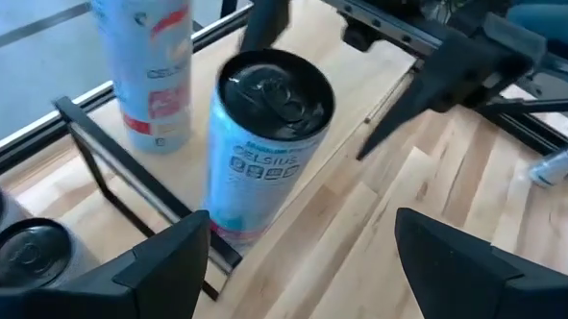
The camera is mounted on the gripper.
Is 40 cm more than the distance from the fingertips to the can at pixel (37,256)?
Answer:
yes
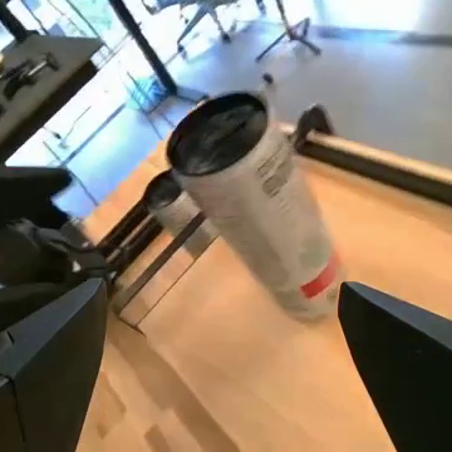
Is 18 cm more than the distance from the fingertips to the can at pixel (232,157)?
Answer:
yes
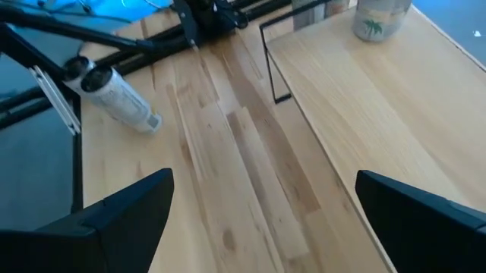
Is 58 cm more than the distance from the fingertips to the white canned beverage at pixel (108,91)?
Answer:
yes
